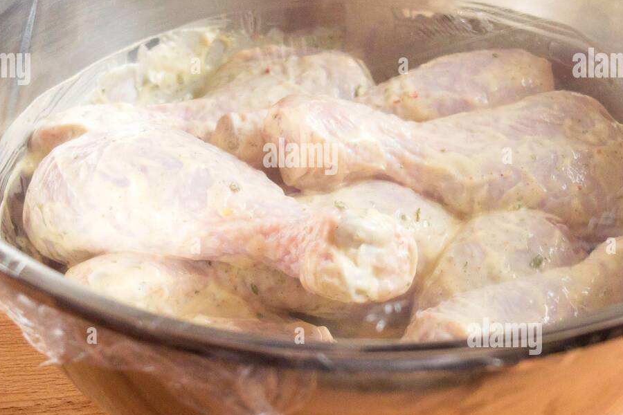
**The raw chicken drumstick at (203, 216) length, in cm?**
12.0

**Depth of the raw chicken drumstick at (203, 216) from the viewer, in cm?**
46.8

